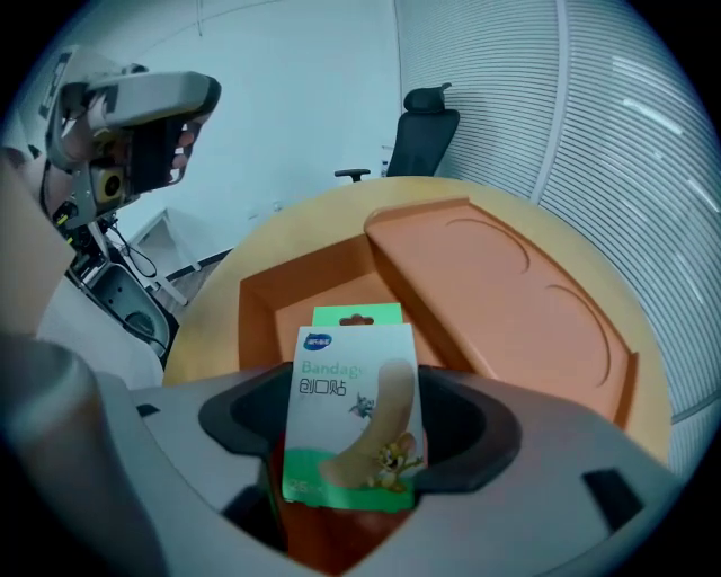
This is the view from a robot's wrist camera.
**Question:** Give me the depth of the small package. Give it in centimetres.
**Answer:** Around 6.9 centimetres.

